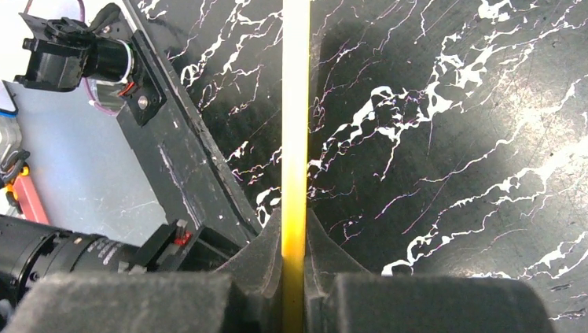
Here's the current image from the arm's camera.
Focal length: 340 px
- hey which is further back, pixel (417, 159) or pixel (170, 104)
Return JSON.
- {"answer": "pixel (170, 104)"}
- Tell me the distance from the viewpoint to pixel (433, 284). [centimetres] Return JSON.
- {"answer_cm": 3.4}
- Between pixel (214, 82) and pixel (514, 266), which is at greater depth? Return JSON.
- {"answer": "pixel (214, 82)"}
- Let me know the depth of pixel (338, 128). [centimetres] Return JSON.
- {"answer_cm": 35.5}
